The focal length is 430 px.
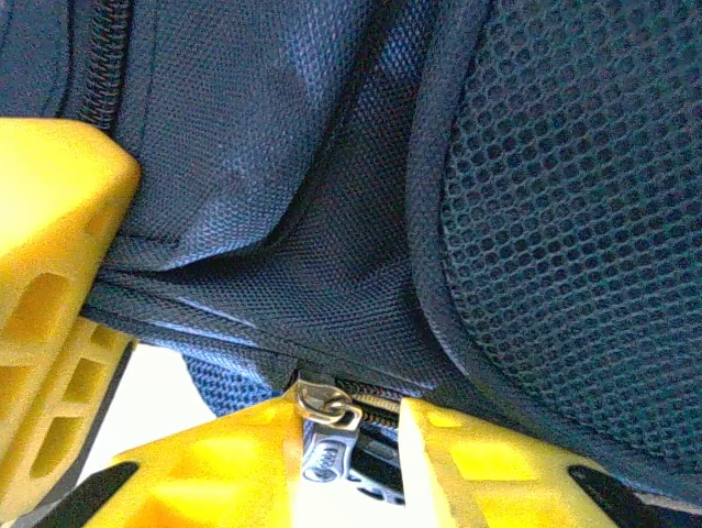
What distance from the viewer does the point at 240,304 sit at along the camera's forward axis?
0.273ft

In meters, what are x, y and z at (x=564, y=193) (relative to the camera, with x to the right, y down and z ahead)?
(0.032, -0.011, 0.065)

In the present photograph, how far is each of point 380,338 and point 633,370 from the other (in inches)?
1.71

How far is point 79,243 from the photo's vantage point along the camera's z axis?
6.9 centimetres

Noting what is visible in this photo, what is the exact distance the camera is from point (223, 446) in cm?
7.2

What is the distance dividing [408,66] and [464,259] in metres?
0.034

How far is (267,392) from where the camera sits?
0.100m

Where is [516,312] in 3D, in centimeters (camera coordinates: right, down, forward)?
(2.7, 0.8, 7.1)

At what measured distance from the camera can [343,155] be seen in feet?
0.267

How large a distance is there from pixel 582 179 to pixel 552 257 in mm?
13

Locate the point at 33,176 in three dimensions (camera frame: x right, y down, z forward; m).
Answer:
(-0.050, -0.014, 0.067)

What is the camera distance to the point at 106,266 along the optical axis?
0.079m

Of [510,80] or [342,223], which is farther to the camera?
[342,223]

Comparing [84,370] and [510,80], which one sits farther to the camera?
[84,370]

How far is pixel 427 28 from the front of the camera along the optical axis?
0.071 meters

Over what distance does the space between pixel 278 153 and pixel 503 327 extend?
5.0 cm

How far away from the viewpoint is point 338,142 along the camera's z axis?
0.081 metres

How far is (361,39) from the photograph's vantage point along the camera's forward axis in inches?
2.74

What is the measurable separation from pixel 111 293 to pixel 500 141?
0.073m

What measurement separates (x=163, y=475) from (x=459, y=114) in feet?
0.225

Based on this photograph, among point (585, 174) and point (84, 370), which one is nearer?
point (585, 174)
